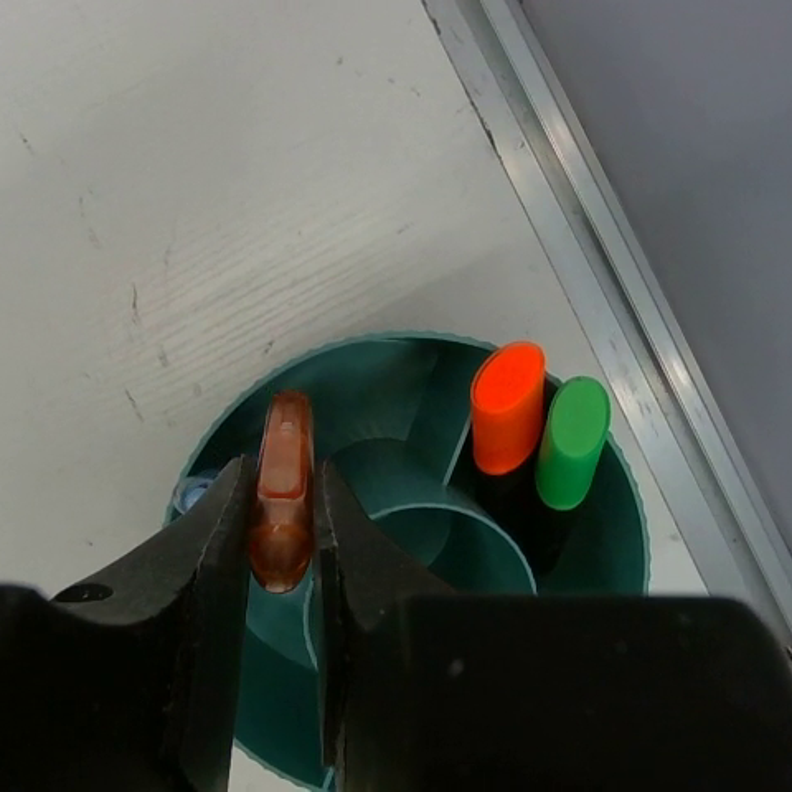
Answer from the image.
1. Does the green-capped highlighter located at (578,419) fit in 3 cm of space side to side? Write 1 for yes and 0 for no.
1
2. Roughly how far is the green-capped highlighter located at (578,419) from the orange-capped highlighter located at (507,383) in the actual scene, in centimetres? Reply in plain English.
The actual distance between the green-capped highlighter located at (578,419) and the orange-capped highlighter located at (507,383) is close to 2.0 cm.
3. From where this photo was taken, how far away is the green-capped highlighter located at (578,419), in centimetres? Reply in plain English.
The camera sees the green-capped highlighter located at (578,419) at a depth of 16.6 cm.
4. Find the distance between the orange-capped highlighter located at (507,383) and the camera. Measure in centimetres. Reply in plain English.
The orange-capped highlighter located at (507,383) appears at a camera distance of 17.0 cm.
